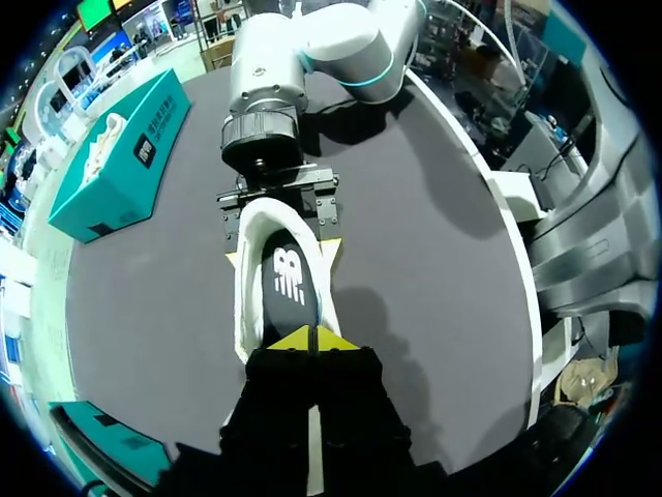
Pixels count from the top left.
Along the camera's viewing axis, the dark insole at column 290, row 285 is 21.1 cm out.
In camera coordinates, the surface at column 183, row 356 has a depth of 22.5 cm.
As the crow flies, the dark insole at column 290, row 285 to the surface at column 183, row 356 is 19.2 cm.
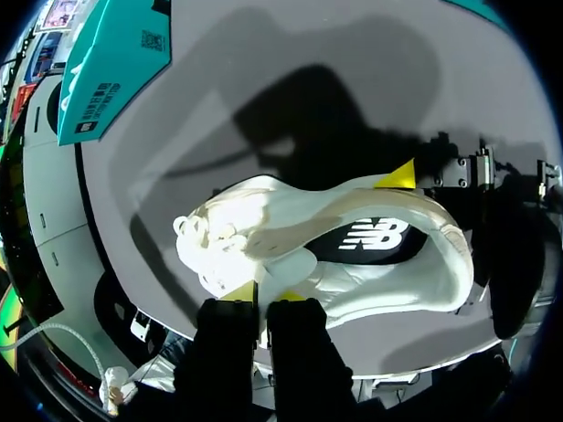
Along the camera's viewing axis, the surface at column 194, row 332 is 40.7 cm out.
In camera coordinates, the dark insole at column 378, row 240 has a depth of 14.5 cm.
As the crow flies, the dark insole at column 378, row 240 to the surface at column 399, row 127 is 10.6 cm.
